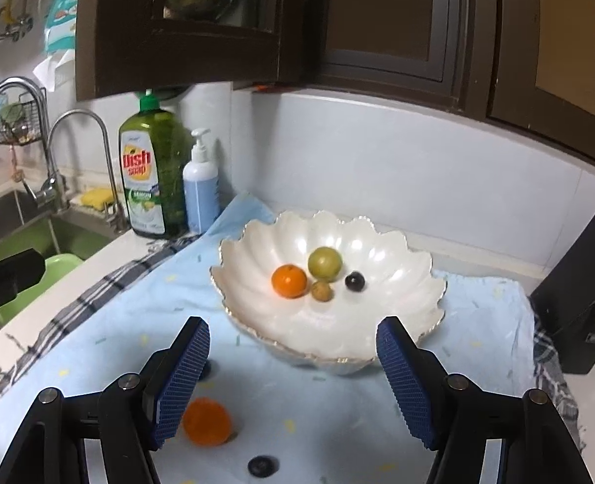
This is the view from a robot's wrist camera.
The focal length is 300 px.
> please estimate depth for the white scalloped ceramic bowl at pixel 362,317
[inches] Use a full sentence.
Seen from the camera, the white scalloped ceramic bowl at pixel 362,317 lies at a depth of 14.4 inches.
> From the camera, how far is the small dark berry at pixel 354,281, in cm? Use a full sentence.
From the viewpoint of this photo, the small dark berry at pixel 354,281 is 40.3 centimetres away.
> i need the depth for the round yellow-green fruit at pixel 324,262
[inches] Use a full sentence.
The range from the camera to the round yellow-green fruit at pixel 324,262 is 15.9 inches.
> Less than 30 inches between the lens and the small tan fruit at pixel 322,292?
yes
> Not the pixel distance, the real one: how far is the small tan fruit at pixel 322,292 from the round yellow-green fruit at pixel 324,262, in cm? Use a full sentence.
The direct distance between the small tan fruit at pixel 322,292 and the round yellow-green fruit at pixel 324,262 works out to 4.3 centimetres.
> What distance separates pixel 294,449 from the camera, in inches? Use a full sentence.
Measured from the camera, pixel 294,449 is 8.8 inches away.
